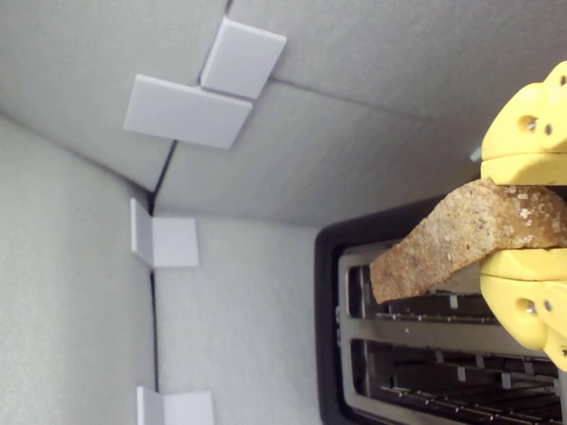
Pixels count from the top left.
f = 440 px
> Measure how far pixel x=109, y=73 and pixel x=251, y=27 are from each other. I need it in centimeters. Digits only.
14.2
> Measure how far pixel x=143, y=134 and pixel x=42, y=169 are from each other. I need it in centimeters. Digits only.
11.3
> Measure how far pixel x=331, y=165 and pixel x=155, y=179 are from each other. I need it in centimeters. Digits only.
23.4
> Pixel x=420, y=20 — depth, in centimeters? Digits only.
43.6
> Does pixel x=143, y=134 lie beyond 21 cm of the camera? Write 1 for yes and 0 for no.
1
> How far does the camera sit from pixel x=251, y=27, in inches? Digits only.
15.9
